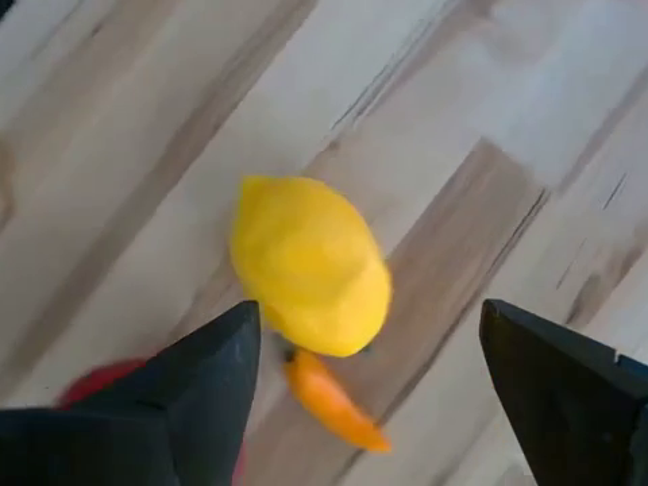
pixel (469, 443) camera distance = 18.7 cm.
depth at the yellow lemon near (308, 263) = 13.6 cm.
pixel (259, 58) range from camera = 17.8 cm.
